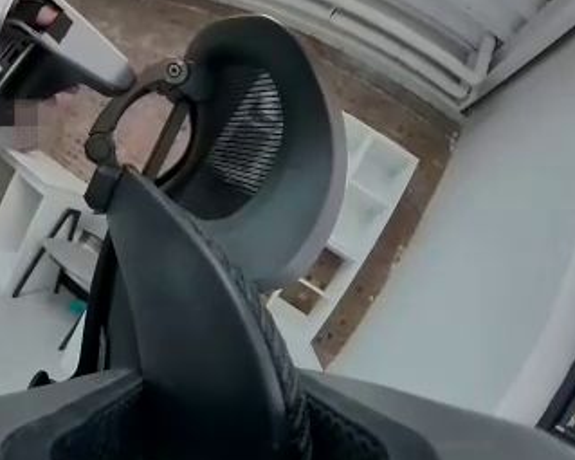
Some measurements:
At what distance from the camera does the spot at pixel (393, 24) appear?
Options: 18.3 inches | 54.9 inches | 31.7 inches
54.9 inches

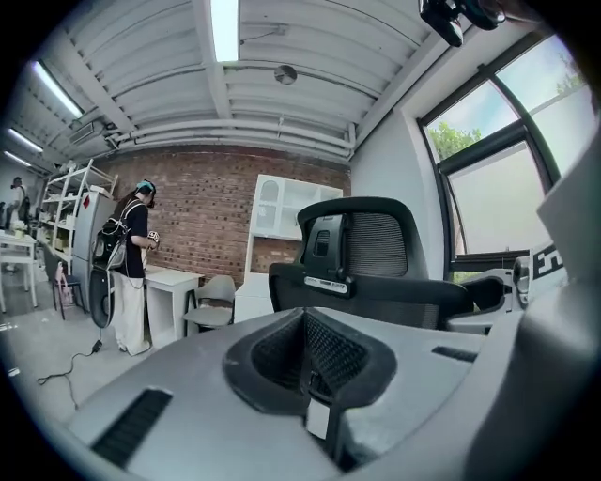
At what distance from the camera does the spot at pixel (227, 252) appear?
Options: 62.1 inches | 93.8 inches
62.1 inches

